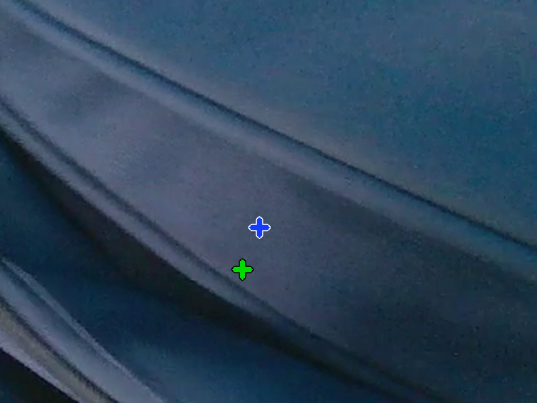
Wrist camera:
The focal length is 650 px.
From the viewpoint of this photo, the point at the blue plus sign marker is 134 millimeters away.
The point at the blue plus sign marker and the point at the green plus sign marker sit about 10 millimeters from each other.
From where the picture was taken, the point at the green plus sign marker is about 138 millimeters away.
